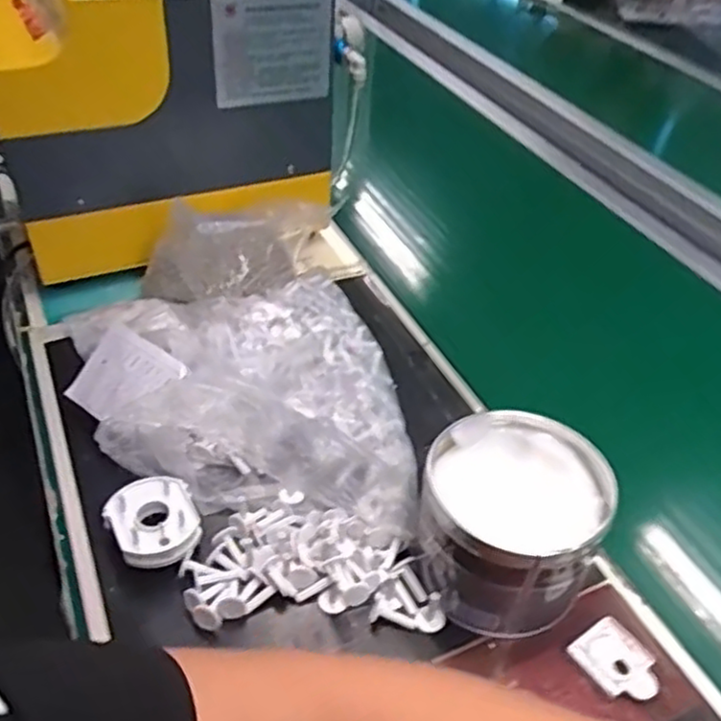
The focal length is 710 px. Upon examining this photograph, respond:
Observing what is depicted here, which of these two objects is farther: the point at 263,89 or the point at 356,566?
the point at 263,89

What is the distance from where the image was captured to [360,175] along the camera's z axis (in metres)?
1.754

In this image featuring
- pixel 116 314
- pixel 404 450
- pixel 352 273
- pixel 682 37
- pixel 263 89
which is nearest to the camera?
pixel 404 450

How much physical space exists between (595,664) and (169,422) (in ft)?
1.181

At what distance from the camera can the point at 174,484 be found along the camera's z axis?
542 mm

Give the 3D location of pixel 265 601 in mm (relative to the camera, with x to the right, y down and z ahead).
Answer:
(-69, 173, 506)

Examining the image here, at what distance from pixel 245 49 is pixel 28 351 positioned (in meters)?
0.365

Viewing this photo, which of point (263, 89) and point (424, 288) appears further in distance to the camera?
point (424, 288)

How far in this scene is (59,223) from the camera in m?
0.734

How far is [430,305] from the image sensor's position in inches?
79.12

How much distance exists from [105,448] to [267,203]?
0.332m

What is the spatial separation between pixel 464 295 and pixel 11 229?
1390mm

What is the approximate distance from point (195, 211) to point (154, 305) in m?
0.132

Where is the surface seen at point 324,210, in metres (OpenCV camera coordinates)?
(-0.036, -0.150, 0.728)

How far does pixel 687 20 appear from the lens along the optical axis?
1.723 metres

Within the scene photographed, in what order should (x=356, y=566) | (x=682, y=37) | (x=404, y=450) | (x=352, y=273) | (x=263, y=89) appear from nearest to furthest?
(x=356, y=566)
(x=404, y=450)
(x=263, y=89)
(x=352, y=273)
(x=682, y=37)

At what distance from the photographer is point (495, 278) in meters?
1.972

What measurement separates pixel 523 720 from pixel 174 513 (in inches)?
12.32

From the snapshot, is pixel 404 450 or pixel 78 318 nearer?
pixel 404 450

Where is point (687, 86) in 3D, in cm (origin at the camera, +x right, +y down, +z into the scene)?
(94.2, -78.5, 209.0)

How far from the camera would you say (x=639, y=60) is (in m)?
2.072

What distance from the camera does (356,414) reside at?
63.5 cm

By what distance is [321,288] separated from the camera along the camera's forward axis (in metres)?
0.762
